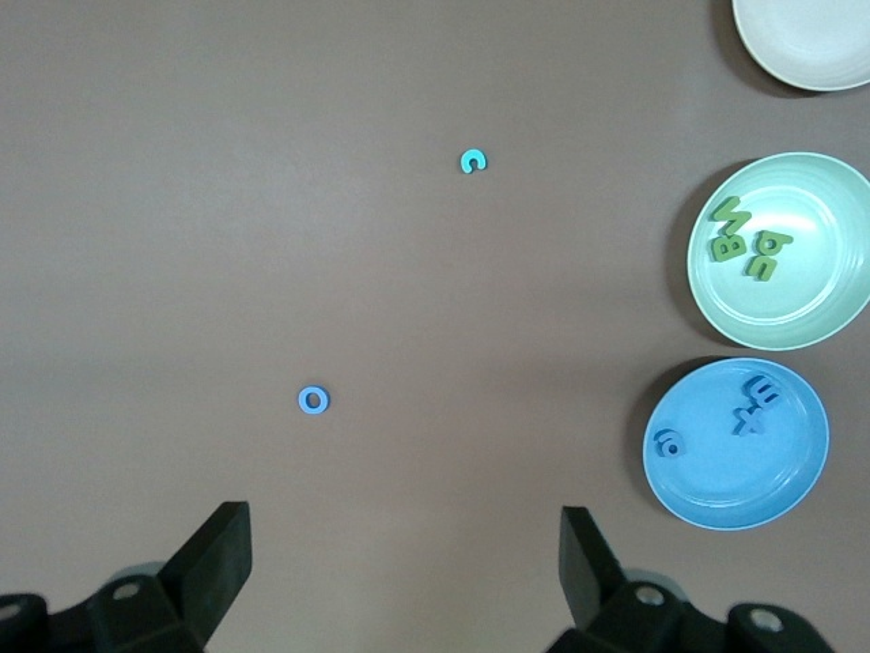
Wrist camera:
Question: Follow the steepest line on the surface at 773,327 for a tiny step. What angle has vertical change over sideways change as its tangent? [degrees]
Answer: 27°

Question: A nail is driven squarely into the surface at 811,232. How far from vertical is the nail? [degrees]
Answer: 2°

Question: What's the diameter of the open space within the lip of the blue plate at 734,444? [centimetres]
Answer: 19 cm

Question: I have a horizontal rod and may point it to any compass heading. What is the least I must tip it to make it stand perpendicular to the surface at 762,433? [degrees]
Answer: 85°

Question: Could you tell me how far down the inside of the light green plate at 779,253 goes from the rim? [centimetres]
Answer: 2 cm

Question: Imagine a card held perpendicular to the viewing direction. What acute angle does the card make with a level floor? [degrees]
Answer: 10°

